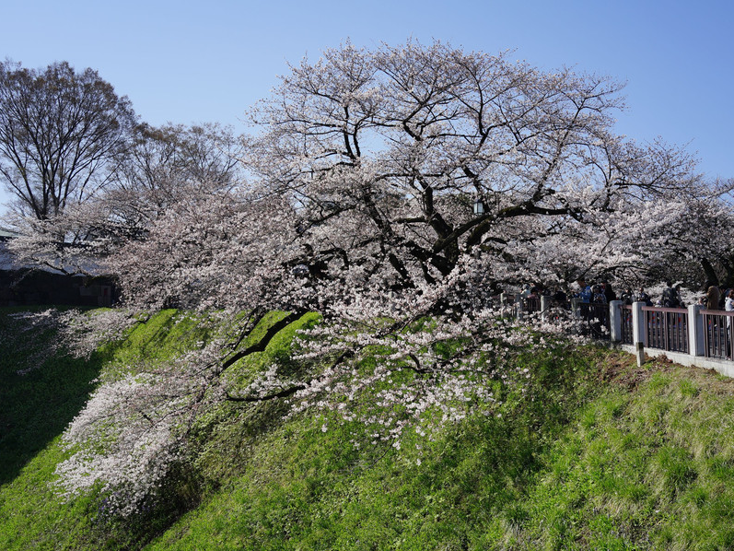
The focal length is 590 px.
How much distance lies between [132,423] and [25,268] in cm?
2321

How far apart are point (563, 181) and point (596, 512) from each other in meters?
9.21

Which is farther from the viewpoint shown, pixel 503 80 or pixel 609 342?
pixel 503 80

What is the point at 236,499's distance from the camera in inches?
492

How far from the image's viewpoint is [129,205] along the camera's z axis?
105 ft

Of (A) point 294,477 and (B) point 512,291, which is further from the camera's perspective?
(B) point 512,291

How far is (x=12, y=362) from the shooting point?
83.1 feet

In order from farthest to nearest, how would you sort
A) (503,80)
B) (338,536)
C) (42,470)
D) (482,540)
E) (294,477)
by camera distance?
1. (42,470)
2. (503,80)
3. (294,477)
4. (338,536)
5. (482,540)

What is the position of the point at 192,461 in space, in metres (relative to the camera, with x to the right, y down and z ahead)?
(-4.36, 4.62, 14.71)

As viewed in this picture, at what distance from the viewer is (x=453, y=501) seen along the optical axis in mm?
9643

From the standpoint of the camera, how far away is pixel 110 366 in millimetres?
23906

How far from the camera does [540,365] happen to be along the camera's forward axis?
12.0 m

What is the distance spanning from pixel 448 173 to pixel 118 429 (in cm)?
1104

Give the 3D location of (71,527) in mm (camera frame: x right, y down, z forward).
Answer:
(-7246, 6174, 14510)

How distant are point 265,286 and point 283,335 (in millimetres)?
3786

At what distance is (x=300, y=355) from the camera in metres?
15.1

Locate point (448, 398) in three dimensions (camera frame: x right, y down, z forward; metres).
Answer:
(1.59, 2.41, 11.52)

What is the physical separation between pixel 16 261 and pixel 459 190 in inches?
1077

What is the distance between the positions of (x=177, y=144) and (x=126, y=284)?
16.1 meters

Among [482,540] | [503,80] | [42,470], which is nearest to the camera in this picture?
[482,540]

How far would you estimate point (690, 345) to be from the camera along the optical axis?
10104mm

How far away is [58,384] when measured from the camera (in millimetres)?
23179

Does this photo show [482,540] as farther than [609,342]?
No
